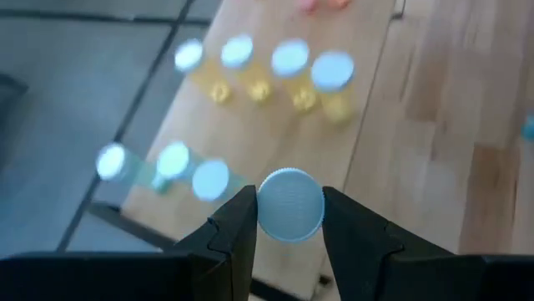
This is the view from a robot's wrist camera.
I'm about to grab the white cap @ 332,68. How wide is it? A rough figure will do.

about 3 cm

